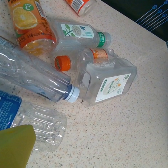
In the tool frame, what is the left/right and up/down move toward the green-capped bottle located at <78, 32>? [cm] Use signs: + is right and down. -5.3, -3.0
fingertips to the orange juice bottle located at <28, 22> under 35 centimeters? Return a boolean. true
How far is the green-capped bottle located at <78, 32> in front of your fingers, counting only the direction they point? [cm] 23.3
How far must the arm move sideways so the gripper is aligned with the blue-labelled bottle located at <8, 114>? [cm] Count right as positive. -11.6
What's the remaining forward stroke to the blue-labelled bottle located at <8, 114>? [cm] 6.2
